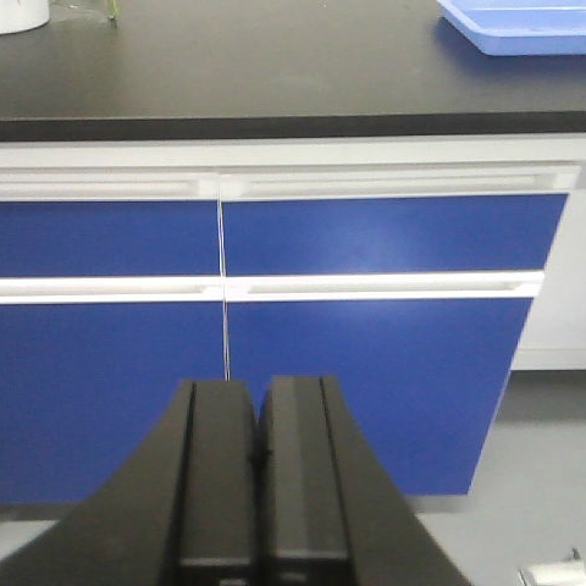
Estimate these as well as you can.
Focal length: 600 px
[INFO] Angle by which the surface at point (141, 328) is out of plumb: 2 deg
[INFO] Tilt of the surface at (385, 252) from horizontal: 89 deg
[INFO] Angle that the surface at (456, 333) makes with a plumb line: 1 deg
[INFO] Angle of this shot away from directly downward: 51 deg
